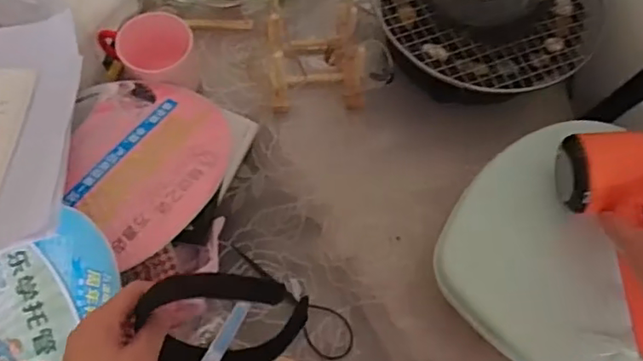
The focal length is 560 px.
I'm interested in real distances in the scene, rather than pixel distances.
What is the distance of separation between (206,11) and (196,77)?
114 millimetres

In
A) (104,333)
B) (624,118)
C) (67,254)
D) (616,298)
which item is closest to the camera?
(104,333)

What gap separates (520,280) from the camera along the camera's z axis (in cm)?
55.3

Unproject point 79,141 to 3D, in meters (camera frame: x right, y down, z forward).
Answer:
(-0.241, -0.039, 0.554)

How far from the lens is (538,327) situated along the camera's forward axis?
0.539 metres

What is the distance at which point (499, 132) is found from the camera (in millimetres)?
690

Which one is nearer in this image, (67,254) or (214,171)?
(67,254)

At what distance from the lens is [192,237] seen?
594 millimetres

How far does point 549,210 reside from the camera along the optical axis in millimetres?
558

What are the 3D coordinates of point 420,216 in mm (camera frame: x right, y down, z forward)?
(113, 41, 651)

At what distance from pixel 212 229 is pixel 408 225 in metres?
0.220

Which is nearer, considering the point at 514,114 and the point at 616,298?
the point at 616,298

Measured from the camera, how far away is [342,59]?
699mm

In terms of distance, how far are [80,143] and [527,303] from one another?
1.520 ft

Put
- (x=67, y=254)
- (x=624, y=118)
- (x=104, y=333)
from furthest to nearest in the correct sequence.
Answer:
(x=624, y=118), (x=67, y=254), (x=104, y=333)

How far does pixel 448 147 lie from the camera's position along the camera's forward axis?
69.5 cm

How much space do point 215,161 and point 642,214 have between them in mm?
402

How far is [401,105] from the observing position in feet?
2.351

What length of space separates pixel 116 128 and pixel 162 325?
0.242 meters

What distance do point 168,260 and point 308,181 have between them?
0.604 ft

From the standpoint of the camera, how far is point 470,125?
69.9 centimetres

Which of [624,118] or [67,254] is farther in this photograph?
[624,118]

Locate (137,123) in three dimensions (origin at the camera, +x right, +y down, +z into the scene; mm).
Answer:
(-193, -61, 585)
